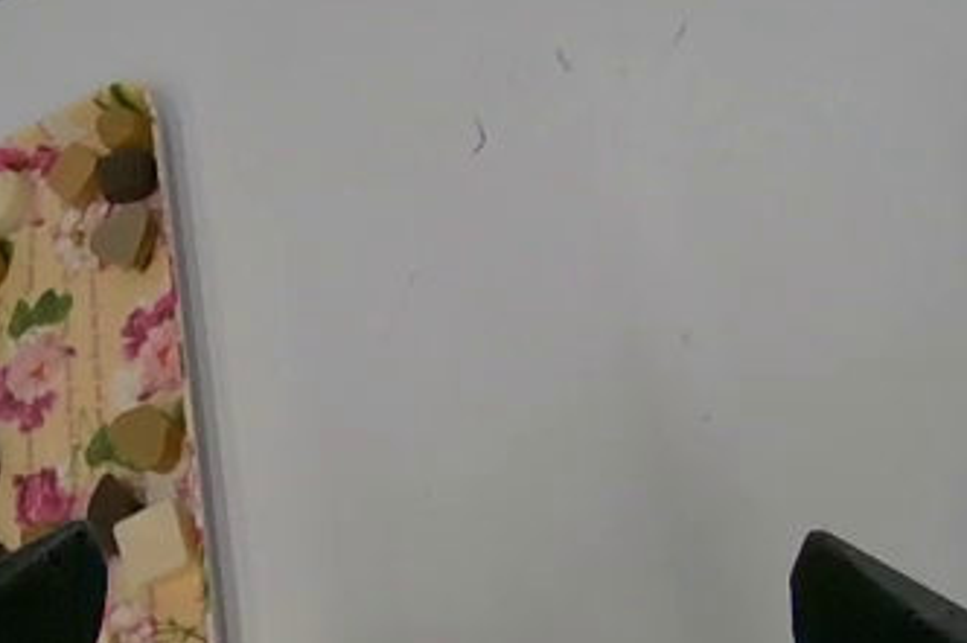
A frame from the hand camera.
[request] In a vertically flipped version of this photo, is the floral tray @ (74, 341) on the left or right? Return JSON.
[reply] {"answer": "left"}
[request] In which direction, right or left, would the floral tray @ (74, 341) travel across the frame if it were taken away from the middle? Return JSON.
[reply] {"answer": "left"}
